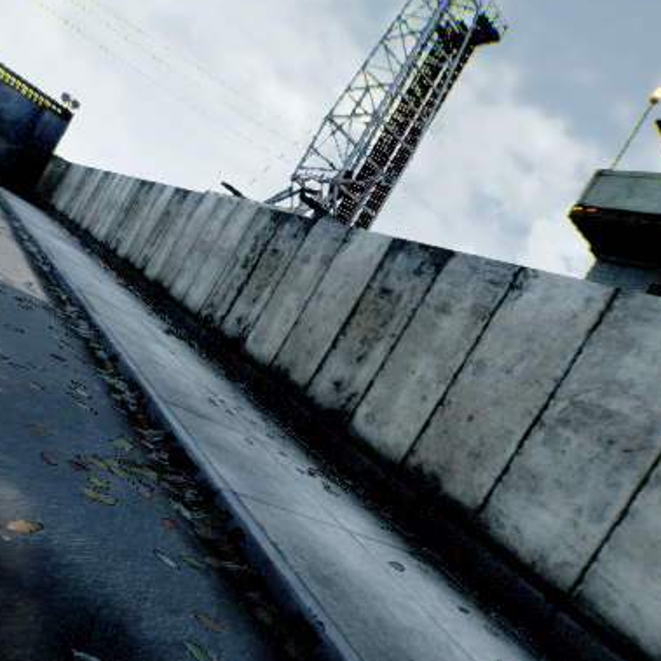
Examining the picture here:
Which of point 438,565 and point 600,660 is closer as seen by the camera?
point 600,660

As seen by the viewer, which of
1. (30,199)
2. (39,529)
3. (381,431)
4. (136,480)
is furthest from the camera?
(30,199)

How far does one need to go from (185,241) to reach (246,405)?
319 inches

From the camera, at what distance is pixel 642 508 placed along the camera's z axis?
4.91 metres

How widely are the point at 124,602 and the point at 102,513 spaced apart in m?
0.80

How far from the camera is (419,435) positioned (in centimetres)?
690

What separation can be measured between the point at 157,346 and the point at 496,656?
22.3 ft

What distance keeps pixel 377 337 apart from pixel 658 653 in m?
4.95

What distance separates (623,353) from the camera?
5.69 m

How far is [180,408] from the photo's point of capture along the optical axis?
5.83m

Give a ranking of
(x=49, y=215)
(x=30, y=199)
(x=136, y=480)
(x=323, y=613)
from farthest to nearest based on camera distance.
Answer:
(x=30, y=199), (x=49, y=215), (x=136, y=480), (x=323, y=613)

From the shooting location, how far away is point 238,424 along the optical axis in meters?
6.76

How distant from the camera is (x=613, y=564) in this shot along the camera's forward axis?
485 centimetres

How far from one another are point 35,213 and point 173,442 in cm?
2581

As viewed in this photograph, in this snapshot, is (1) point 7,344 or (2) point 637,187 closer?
(1) point 7,344

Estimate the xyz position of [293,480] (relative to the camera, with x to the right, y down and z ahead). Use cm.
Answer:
(-40, 158, 569)

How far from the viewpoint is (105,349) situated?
717 cm

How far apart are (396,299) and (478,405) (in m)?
2.35

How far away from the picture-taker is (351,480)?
7.15m

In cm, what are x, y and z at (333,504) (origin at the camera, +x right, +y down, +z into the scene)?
(2, 183, 568)

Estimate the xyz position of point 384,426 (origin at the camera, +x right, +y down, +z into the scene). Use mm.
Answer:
(691, 1298, 7349)

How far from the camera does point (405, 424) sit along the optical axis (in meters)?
7.12

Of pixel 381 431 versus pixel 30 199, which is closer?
pixel 381 431
